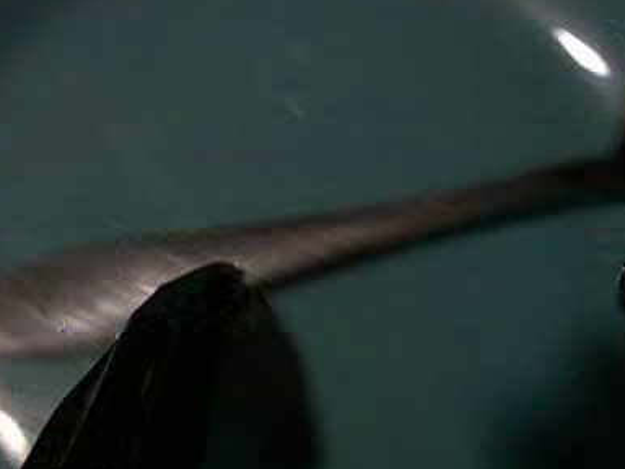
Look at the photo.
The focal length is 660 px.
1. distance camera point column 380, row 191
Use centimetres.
~12.5 centimetres
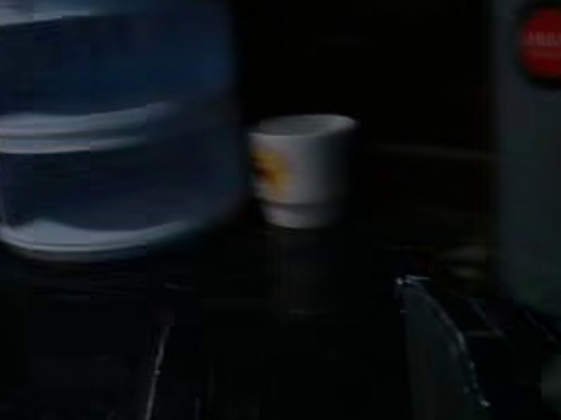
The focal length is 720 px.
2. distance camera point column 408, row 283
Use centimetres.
~11.1 centimetres
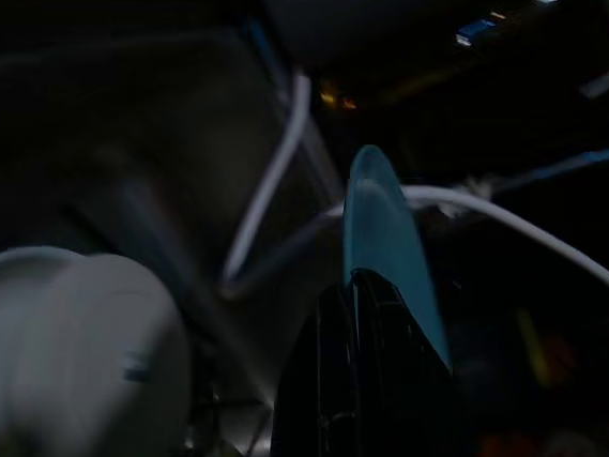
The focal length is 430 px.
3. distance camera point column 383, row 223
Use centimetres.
~20.9 centimetres
